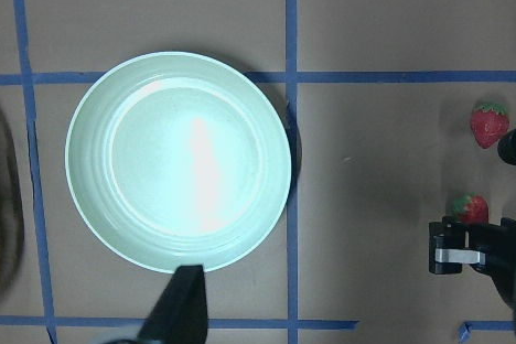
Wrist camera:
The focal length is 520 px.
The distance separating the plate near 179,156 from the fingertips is 0.340 metres.
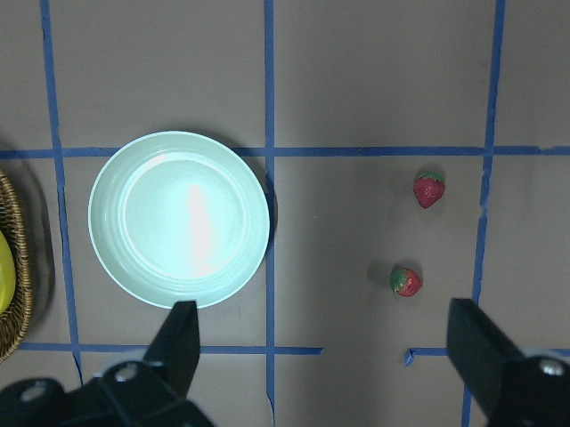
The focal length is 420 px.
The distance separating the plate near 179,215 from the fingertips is 0.341 metres.
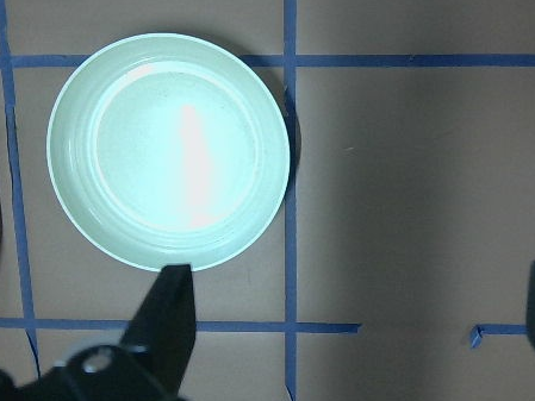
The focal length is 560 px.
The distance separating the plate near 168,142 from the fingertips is 0.341 metres.
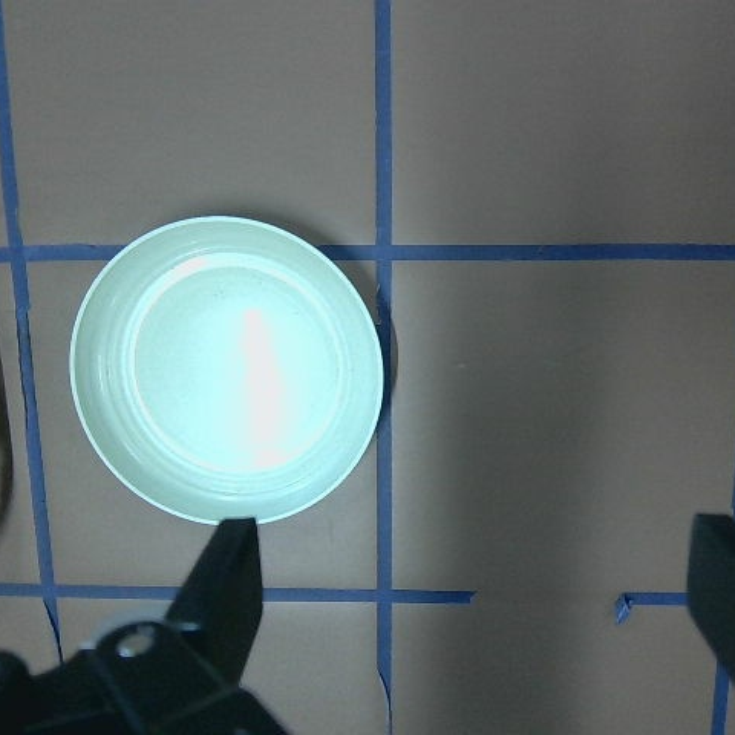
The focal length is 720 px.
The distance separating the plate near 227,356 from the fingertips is 0.340 metres.
